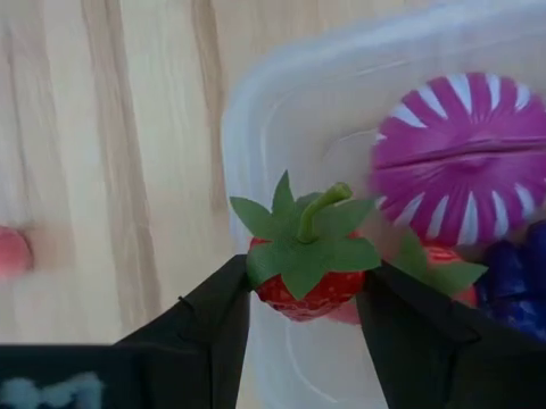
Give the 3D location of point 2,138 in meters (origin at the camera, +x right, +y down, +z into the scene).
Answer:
(-0.149, -0.037, 0.197)

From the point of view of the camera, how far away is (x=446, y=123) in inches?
4.22

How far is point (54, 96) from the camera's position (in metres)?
0.188

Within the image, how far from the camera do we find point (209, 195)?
0.557 ft

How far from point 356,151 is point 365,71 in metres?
0.033

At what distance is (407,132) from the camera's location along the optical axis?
113mm

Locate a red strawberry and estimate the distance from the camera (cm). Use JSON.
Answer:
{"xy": [302, 273], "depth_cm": 8.5}

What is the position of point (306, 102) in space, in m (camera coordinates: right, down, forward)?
(0.014, -0.044, 0.158)

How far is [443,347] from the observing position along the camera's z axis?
0.199ft

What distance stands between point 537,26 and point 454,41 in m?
0.028

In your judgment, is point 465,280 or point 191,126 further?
point 191,126

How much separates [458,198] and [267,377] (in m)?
0.115

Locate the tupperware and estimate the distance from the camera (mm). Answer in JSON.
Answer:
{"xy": [379, 68], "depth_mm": 150}

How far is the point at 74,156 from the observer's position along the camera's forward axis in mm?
186

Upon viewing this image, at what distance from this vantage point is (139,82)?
17.6 centimetres

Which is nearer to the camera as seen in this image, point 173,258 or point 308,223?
point 308,223

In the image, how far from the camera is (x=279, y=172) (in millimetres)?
162
